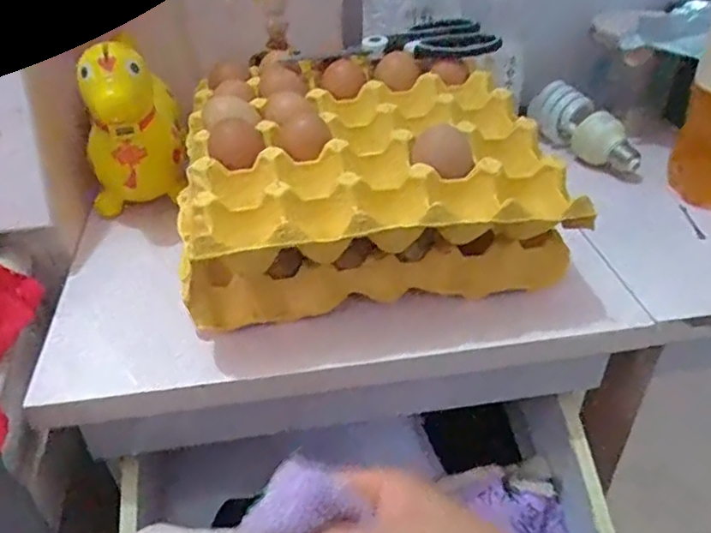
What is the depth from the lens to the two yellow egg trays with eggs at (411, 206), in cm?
50.6
